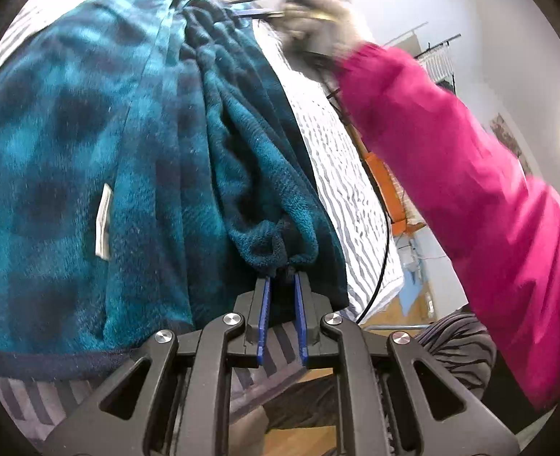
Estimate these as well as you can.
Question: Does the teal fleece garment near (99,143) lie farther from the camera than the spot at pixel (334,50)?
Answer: no

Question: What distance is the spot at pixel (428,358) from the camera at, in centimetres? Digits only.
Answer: 5.3

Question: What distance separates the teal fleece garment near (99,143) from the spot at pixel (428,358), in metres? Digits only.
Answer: 0.175

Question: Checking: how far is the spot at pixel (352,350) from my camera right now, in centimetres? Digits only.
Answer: 6.5

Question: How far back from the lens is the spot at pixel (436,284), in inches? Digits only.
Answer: 94.9

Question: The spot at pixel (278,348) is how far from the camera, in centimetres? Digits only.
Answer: 14.5

